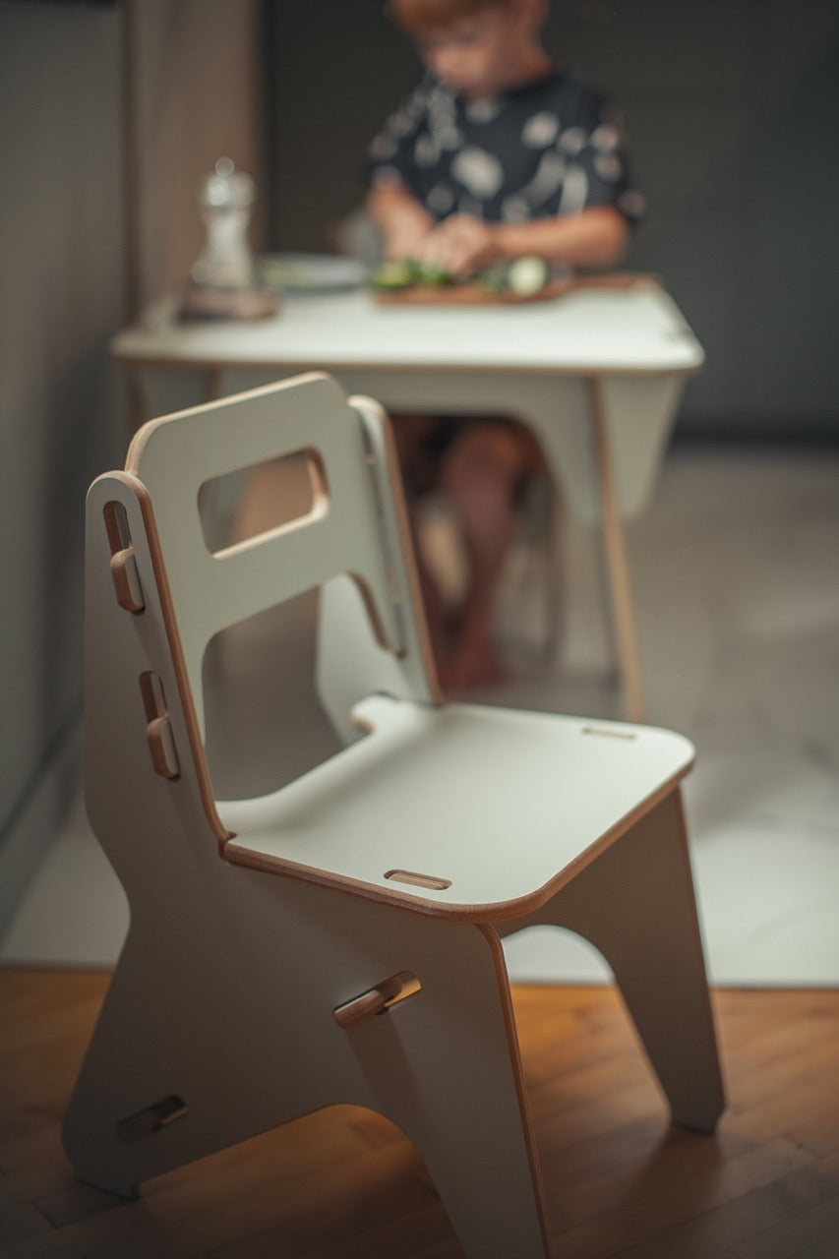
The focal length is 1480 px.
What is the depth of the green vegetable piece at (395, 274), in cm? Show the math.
Edges: (372, 277), (418, 276)
Real span: about 6.8 cm
Span in pixels = sqrt((418 - 372)^2 + (277 - 276)^2) = 46 px
Depth = focal length * real span / span in pixels = 1480 * 6.8 / 46 = 218.8 cm
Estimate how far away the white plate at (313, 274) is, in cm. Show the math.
Edges: (258, 274), (367, 274)
Real span: about 17.3 cm
Span in pixels = 367 - 258 = 109 px
Depth = focal length * real span / span in pixels = 1480 * 17.3 / 109 = 234.9 cm
